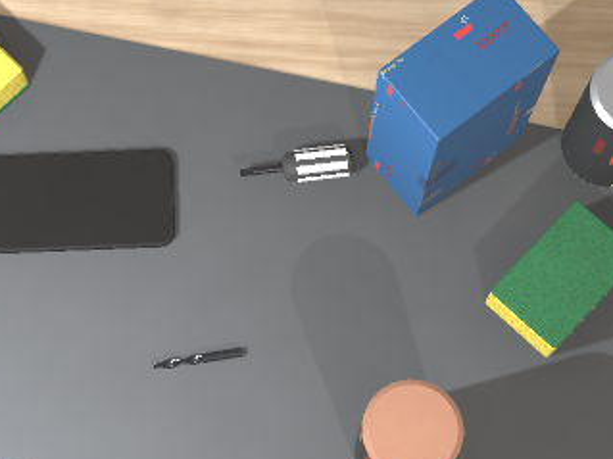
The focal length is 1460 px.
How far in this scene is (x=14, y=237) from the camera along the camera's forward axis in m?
1.096

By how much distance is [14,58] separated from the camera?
1.145 metres

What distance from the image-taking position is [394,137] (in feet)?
3.358

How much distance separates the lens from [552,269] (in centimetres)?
106.1

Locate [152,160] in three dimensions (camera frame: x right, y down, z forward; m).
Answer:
(-0.118, -0.053, 1.114)

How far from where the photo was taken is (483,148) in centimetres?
106.5

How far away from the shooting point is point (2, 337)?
1.084m

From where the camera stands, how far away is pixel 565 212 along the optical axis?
1073mm

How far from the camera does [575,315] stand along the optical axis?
41.42 inches

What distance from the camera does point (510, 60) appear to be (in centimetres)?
95.9

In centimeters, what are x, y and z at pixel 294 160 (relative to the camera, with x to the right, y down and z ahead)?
(-0.9, -5.2, 110.0)
